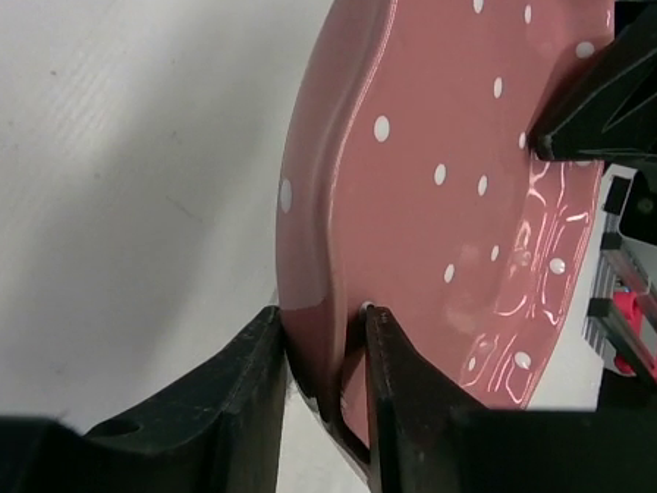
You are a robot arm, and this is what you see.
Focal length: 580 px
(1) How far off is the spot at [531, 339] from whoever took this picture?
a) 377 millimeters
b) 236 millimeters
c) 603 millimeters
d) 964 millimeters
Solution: b)
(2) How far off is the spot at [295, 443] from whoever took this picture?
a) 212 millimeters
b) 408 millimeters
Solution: b)
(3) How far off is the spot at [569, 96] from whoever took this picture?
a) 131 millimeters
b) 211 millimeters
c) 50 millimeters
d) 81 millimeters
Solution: b)
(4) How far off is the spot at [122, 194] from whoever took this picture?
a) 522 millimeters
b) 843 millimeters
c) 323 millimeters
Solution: c)
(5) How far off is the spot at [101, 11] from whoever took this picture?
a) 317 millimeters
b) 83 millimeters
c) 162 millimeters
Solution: a)
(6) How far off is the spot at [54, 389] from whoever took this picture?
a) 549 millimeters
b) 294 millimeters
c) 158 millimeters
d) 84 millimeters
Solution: b)
